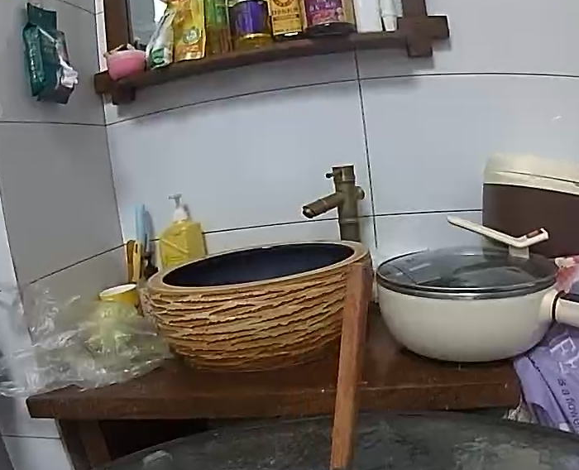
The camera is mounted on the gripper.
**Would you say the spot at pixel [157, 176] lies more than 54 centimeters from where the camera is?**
Yes.

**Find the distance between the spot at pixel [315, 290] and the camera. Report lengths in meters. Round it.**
Around 0.72 meters.

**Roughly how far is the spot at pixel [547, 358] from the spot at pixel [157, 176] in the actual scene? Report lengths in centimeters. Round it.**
Around 91 centimeters.

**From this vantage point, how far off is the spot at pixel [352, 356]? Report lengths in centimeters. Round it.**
Around 16 centimeters.

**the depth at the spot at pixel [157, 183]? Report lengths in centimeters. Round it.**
Around 117 centimeters.

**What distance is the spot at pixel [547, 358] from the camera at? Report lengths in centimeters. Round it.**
Around 63 centimeters.

